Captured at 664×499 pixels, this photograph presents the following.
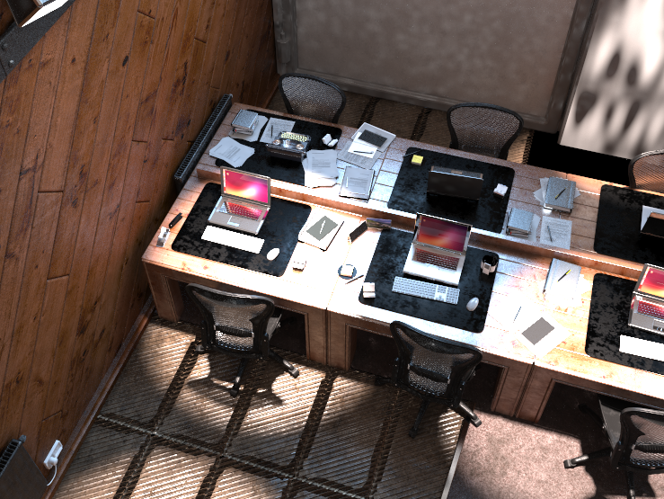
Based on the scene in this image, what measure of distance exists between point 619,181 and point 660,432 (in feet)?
9.66

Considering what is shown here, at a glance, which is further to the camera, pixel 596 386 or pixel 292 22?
pixel 292 22

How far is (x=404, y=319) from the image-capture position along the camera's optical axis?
5263 millimetres

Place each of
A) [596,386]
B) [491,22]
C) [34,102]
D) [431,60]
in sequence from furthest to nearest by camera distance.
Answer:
1. [431,60]
2. [491,22]
3. [596,386]
4. [34,102]

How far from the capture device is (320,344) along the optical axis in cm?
571

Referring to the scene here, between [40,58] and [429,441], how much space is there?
3.48 m

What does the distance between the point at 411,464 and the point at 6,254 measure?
293 centimetres

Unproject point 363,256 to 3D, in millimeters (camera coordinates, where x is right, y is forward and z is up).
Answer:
(220, 5589, -49)

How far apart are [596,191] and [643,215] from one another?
39cm

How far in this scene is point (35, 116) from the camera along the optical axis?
163 inches

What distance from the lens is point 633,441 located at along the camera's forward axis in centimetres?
482

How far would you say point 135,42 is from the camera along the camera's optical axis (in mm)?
4957

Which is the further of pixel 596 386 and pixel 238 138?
pixel 238 138

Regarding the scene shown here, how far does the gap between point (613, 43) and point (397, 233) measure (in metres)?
2.35

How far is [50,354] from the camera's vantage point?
16.2 feet

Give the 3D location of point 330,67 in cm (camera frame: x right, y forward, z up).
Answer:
(-2, 771, 177)

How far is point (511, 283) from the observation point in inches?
214

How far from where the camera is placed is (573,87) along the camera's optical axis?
21.8 ft

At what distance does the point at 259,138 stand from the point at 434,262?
5.97 feet

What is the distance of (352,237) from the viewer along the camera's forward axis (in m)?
5.65

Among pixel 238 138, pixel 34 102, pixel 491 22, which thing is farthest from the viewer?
pixel 491 22

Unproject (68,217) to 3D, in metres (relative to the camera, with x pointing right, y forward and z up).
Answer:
(-1.56, 4.72, 0.19)

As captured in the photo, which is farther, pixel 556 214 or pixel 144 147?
pixel 556 214
